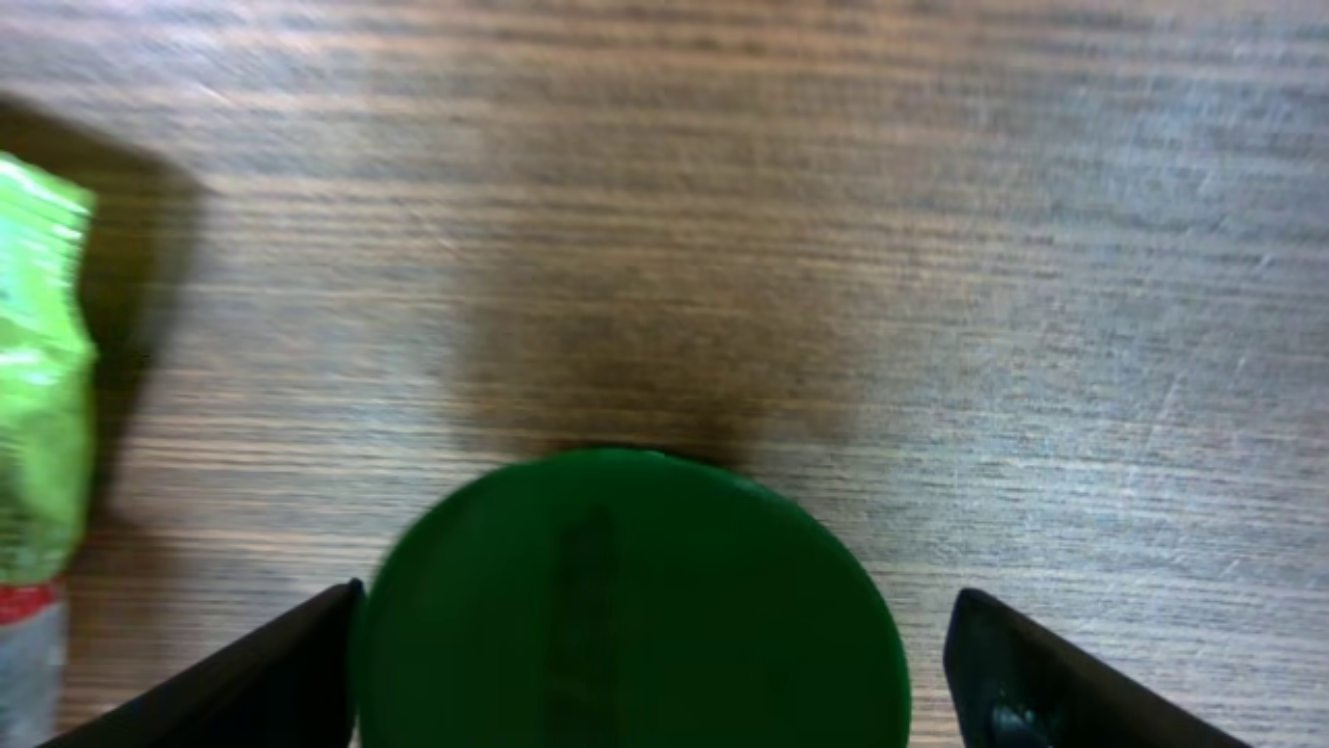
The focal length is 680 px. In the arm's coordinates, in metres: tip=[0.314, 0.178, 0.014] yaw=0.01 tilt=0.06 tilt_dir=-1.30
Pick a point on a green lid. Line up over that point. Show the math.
Green lid: pixel (619, 603)
Where the gripper would land: (656, 619)
Offset right in the picture: about -0.005 m
Offset up in the picture: about 0.009 m
Picture right, in the arm's axes = (cos(yaw), sin(yaw)) = (cos(0.01), sin(0.01)) = (1.000, 0.010)
Picture up, in the arm's axes = (-sin(yaw), cos(yaw)) = (-0.010, 1.000)
Move = offset right * picture right + offset up * picture up = -0.005 * (1.000, 0.010) + 0.009 * (-0.010, 1.000) = (-0.005, 0.009) m
New position = tip + move = (0.314, 0.178) + (-0.005, 0.009) = (0.309, 0.187) m
Length of the move = sqrt((-0.005)^2 + 0.009^2) = 0.010 m
Lined up already (within 0.02 m)? 0.010 < 0.02, so yes
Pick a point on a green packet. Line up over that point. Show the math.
Green packet: pixel (48, 354)
Where the gripper would land: (656, 619)
Offset right in the picture: about -0.085 m
Offset up in the picture: about 0.033 m
Picture right, in the arm's axes = (cos(yaw), sin(yaw)) = (cos(0.01), sin(0.01)) = (1.000, 0.010)
Picture up, in the arm's axes = (-sin(yaw), cos(yaw)) = (-0.010, 1.000)
Move = offset right * picture right + offset up * picture up = -0.085 * (1.000, 0.010) + 0.033 * (-0.010, 1.000) = (-0.085, 0.032) m
New position = tip + move = (0.314, 0.178) + (-0.085, 0.032) = (0.229, 0.210) m
Length of the move = sqrt((-0.085)^2 + 0.032^2) = 0.091 m
Lined up already (within 0.02 m)? 0.091 >= 0.02, so no
